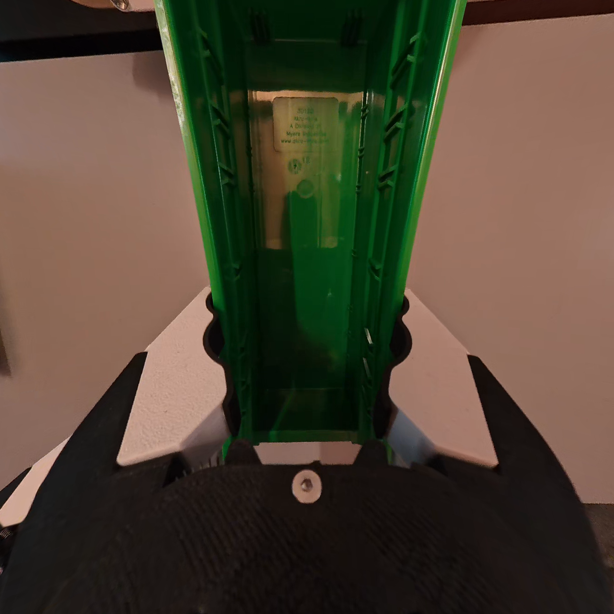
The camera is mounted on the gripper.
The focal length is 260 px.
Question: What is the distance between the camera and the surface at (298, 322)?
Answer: ~0.211 m.

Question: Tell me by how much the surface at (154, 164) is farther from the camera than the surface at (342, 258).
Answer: ~0.113 m.

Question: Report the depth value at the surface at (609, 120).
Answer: ~0.278 m.

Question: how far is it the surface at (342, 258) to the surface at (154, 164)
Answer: ~0.273 m.

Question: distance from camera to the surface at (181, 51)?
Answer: ~0.090 m.

